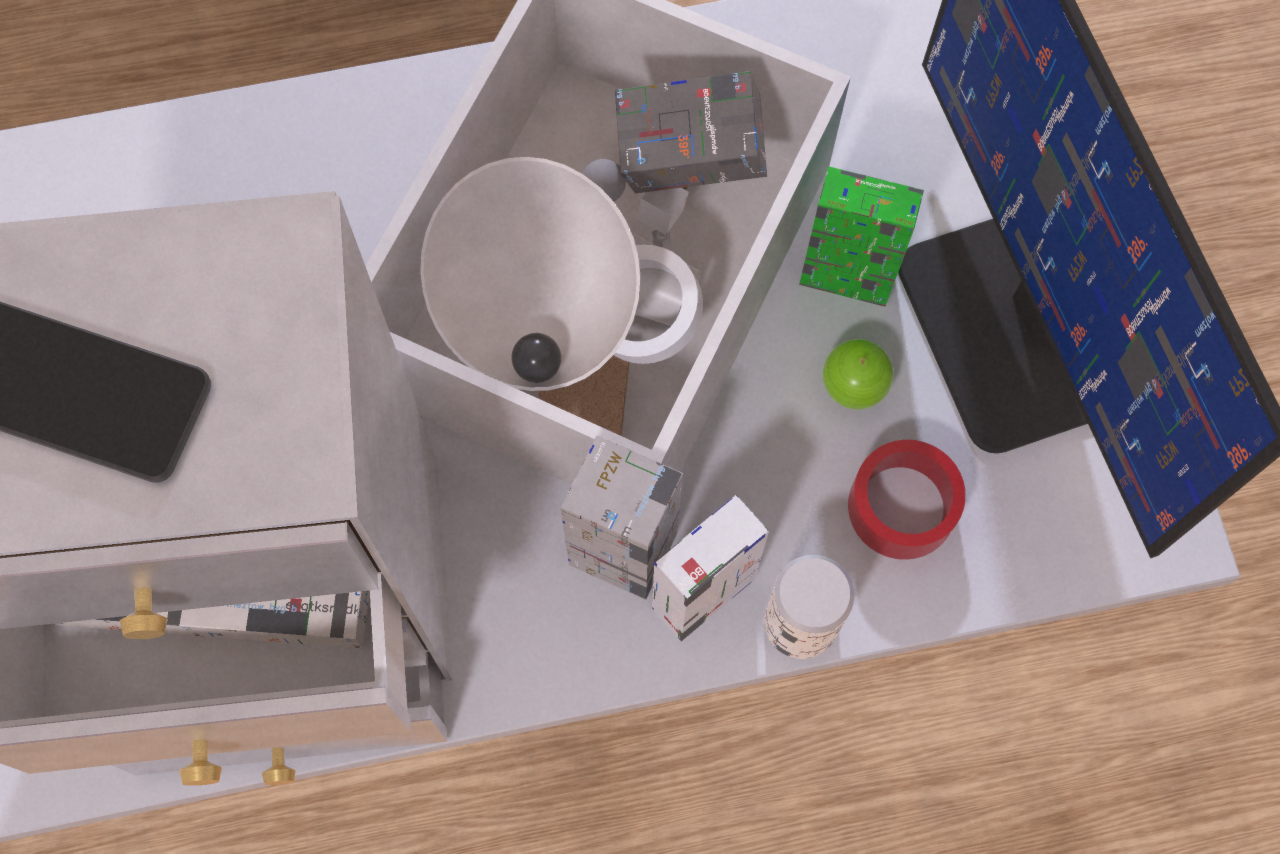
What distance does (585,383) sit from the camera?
59.51 inches

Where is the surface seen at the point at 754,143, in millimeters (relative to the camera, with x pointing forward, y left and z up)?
(1432, -98, 243)

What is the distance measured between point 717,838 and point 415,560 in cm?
103.0

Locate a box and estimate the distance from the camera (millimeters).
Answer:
(860, 236), 1462 millimeters

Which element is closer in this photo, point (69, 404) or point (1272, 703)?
point (69, 404)

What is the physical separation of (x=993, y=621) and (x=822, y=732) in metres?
0.75

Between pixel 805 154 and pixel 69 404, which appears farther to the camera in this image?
pixel 805 154

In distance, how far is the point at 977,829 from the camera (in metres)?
2.16

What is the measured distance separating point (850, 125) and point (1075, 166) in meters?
0.37

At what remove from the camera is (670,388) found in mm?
1555

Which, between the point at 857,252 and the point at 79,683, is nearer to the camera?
the point at 79,683

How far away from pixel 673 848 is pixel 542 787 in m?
0.19

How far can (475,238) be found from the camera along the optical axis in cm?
145.6

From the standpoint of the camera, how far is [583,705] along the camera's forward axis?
4.801 ft

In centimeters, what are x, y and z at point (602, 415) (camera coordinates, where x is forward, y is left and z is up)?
(150.8, 3.4, 1.0)

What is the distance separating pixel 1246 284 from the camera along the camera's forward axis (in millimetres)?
2404

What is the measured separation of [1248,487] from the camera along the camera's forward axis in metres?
2.31

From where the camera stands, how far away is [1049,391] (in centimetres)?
154.8
